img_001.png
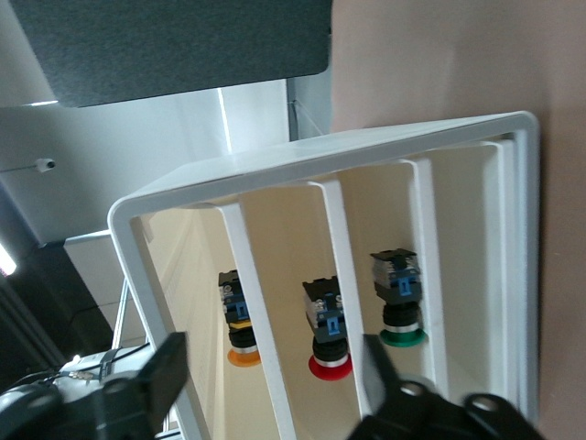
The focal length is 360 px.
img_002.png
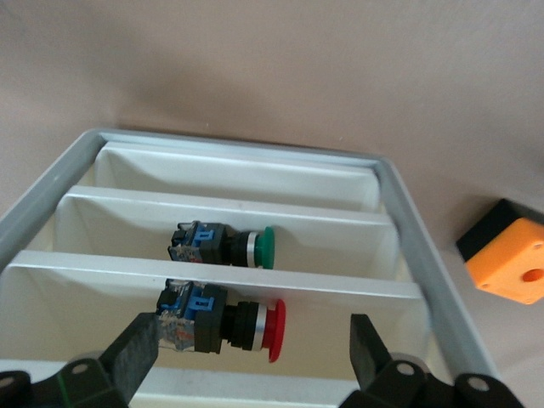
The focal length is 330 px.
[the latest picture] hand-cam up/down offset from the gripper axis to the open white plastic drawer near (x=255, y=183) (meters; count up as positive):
0.072
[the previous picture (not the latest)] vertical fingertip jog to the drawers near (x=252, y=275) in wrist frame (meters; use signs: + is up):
0.022
